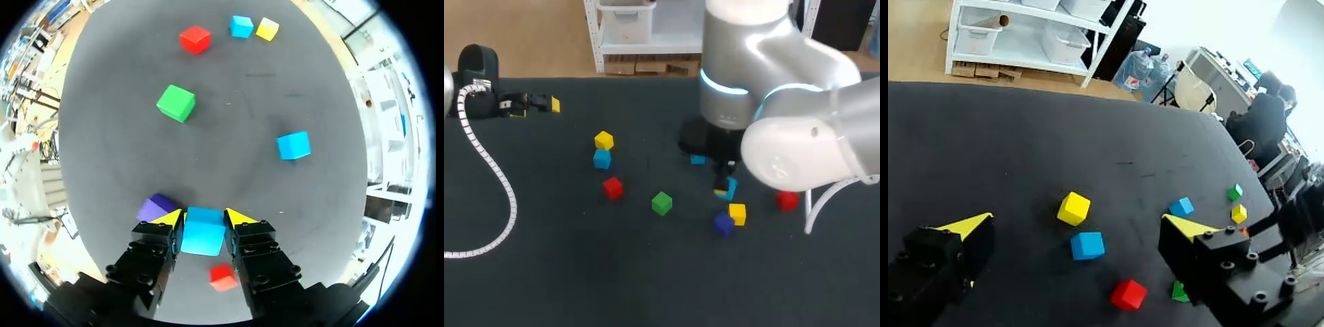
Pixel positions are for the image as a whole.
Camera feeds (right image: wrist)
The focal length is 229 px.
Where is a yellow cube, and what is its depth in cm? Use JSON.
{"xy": [1074, 209], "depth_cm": 27.7}
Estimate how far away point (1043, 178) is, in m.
0.324
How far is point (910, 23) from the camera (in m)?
1.577
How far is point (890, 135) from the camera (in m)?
0.253
